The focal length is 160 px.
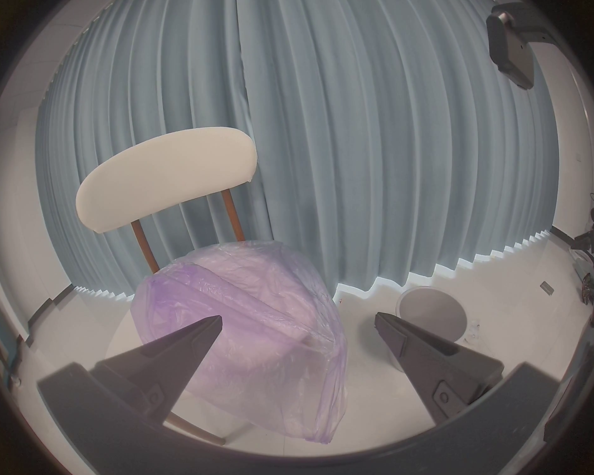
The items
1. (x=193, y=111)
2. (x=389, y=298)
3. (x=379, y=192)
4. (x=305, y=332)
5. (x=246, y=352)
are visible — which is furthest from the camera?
(x=389, y=298)

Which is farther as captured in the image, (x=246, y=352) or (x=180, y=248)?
(x=180, y=248)

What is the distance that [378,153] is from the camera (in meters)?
0.566

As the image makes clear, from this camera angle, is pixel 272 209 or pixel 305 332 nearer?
pixel 305 332

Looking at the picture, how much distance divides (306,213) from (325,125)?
0.352 meters

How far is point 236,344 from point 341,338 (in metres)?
0.136

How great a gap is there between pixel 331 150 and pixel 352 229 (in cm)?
33.1

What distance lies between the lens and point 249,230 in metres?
0.657

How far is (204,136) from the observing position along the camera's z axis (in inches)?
13.16

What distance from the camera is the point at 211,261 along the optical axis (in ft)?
1.139

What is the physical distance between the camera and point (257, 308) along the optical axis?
21.3 cm

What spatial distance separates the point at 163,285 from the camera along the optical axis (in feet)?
0.722

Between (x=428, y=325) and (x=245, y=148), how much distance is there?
0.820 metres

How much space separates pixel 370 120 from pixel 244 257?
587 millimetres

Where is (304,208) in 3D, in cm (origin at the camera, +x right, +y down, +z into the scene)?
(3.2, -12.0, 66.3)

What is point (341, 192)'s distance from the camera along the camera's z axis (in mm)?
628

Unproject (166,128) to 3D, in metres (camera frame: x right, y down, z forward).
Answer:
(-0.546, -0.459, 0.483)

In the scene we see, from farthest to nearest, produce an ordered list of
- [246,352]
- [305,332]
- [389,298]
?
[389,298] → [305,332] → [246,352]

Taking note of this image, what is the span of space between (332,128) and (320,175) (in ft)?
0.636

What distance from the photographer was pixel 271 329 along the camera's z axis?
0.194 meters

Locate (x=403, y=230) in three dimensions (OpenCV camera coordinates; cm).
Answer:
(46.6, -3.2, 63.6)

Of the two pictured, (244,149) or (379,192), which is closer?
(244,149)

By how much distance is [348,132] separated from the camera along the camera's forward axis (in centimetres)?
50.3
